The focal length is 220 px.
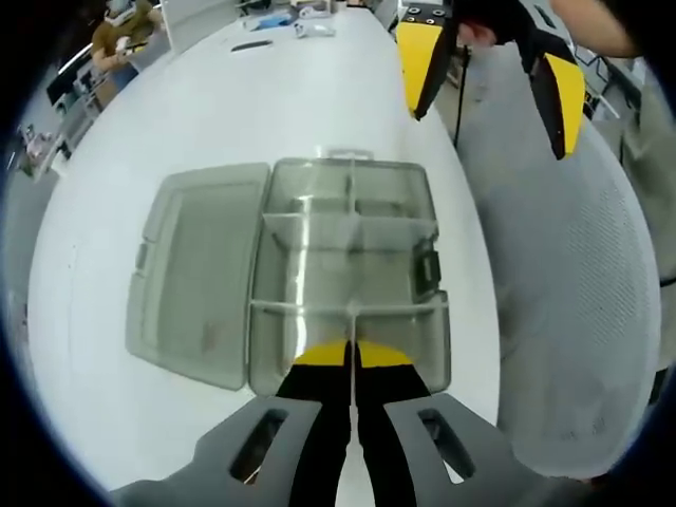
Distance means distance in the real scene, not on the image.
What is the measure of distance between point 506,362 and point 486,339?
61 millimetres

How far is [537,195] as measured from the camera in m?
0.18

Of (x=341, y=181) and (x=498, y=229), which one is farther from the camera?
(x=498, y=229)

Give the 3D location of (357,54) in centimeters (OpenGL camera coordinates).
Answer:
(2.1, 41.6, -35.4)

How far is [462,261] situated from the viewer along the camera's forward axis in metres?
0.19

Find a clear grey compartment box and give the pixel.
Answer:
(349, 269)

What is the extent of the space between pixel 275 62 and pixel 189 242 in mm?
402

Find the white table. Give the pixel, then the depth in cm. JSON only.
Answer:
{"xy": [211, 116], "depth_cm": 24.7}

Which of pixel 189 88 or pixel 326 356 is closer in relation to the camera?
pixel 326 356

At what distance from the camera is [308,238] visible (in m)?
0.17

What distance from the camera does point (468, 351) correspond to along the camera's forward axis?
15.6cm

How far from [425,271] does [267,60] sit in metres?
0.50

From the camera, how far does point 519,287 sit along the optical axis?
184 millimetres

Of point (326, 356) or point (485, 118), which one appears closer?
point (326, 356)

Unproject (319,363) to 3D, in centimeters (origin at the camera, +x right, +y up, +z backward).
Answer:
(-1.1, -4.7, -8.1)

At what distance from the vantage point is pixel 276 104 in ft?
0.84

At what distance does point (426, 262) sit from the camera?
5.74 inches

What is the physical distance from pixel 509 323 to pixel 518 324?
0.034 ft

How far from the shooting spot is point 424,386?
6.5 centimetres

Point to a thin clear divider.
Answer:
(351, 325)

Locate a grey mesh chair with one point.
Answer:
(559, 276)
